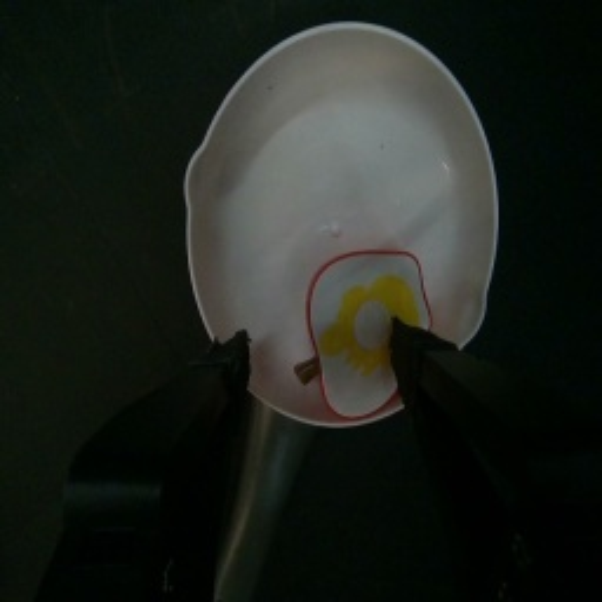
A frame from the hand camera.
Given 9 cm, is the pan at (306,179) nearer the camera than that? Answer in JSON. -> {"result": false}
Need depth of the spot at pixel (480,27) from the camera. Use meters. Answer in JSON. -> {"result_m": 0.149}
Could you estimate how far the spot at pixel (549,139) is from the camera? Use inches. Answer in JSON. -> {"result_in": 6.3}
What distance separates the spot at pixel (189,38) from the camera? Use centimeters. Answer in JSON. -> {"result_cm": 14.5}
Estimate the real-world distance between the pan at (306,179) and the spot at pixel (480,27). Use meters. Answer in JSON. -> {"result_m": 0.086}
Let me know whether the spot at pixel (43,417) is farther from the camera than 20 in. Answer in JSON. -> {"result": false}
